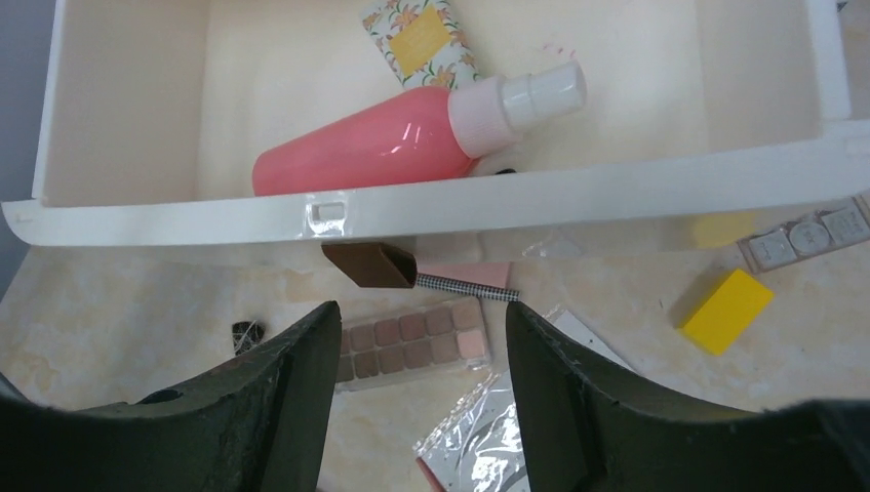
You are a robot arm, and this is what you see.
Prompt: Would light from a torch held at the yellow block at (723,317) have to travel right or left across the picture to reach the white floral tube? Return JSON.
Response: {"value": "left"}

Prompt: In the OpenGL convention, where the camera looks down the negative z axis, which object has a z value nearer to zero, the white floral tube or the brown eyeshadow palette? Return JSON.
Response: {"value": "the white floral tube"}

Prompt: Suppose the brown eyeshadow palette was accidentally set down in the yellow block at (723,317)'s spot. To return it, should it go right or left in this view? Return JSON.
Response: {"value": "left"}

Prompt: Using a camera frame where z increases straight out from the lens, is the z value of the white floral tube larger than that of the brown eyeshadow palette? Return JSON.
Response: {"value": "no"}

